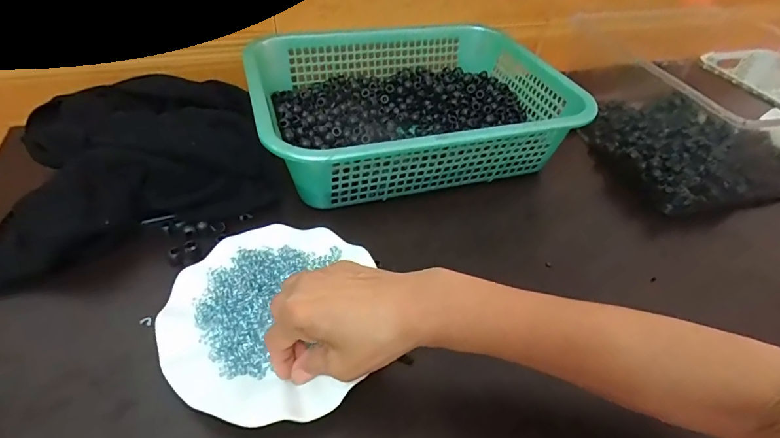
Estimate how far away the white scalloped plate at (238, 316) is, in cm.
35.7
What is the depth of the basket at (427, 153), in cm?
54.7
